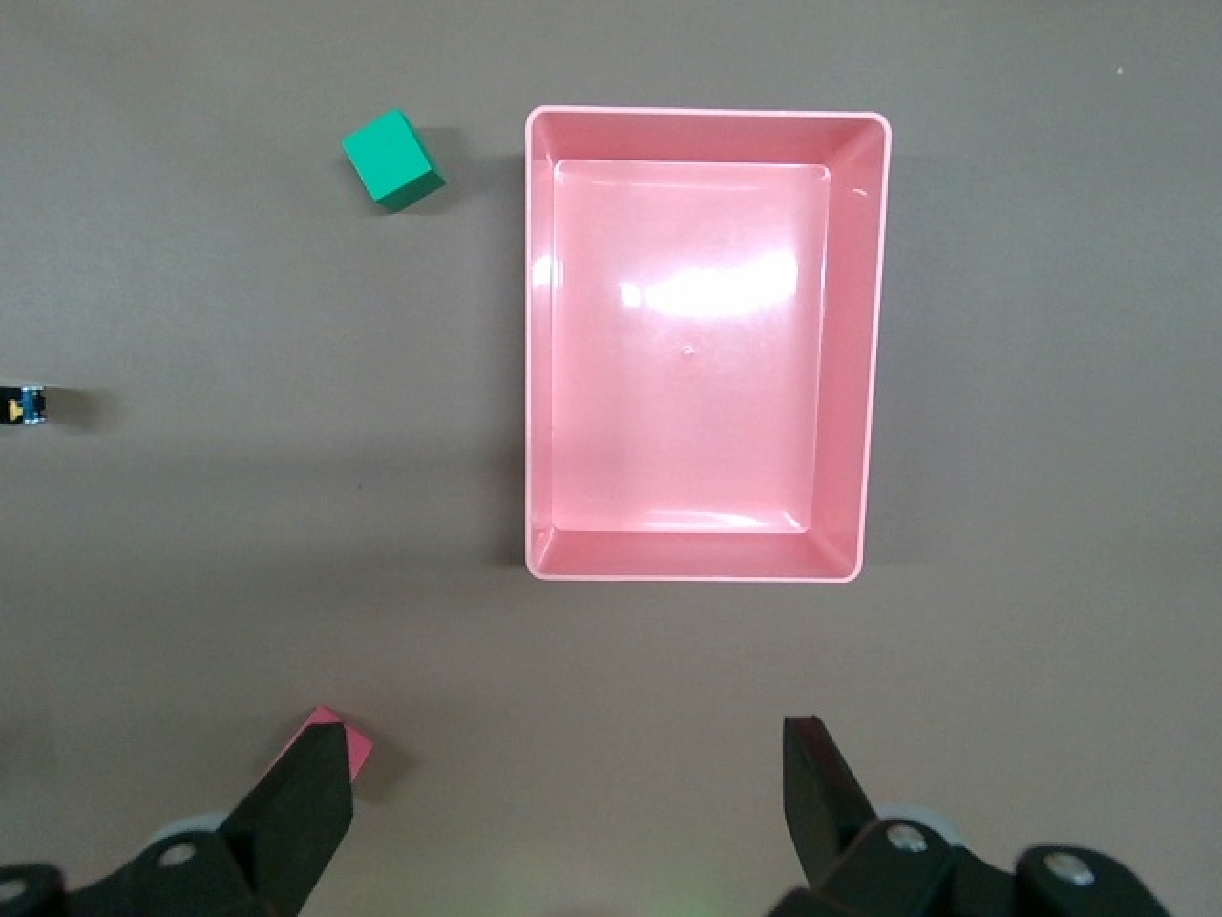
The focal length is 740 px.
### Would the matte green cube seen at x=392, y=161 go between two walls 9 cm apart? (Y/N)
Y

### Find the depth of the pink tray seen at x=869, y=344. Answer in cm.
52.2 cm

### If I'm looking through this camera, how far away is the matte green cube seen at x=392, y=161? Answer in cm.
52.7 cm

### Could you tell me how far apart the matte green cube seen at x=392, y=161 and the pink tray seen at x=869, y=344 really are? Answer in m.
0.365 m

